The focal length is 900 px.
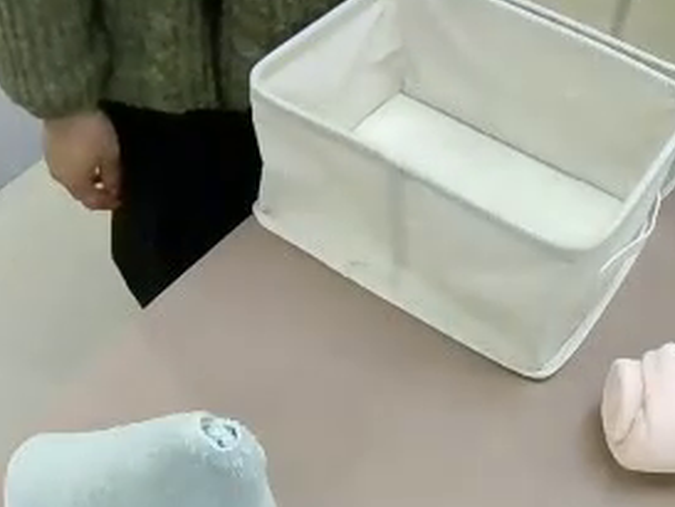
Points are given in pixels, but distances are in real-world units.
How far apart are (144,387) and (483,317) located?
24.5 centimetres

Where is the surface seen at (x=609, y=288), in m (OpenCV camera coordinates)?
(0.212, 0.026, 0.676)

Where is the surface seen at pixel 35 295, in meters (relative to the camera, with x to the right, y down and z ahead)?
(-0.623, 0.080, 1.779)

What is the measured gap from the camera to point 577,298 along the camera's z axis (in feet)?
1.93

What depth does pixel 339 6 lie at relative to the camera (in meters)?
0.70

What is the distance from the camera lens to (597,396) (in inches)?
24.78

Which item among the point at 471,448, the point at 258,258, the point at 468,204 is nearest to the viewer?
the point at 468,204

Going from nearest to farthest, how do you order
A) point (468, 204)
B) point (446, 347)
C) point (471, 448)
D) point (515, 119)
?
1. point (468, 204)
2. point (471, 448)
3. point (446, 347)
4. point (515, 119)

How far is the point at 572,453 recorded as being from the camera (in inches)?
23.58

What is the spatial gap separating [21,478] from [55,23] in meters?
0.33

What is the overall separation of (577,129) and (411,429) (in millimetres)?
301

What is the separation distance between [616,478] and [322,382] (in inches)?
8.60

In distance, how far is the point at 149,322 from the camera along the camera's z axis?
658 millimetres

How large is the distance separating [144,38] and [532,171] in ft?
1.15

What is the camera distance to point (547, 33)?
2.294ft

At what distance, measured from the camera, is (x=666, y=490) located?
22.85 inches

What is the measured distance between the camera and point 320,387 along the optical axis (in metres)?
0.63

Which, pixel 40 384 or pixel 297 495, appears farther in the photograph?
pixel 40 384

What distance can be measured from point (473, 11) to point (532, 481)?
38.8cm

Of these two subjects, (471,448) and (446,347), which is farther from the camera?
(446,347)

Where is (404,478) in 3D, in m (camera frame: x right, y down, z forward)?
(0.043, 0.150, 0.585)

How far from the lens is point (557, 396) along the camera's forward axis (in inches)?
24.74

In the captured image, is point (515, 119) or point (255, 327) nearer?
point (255, 327)
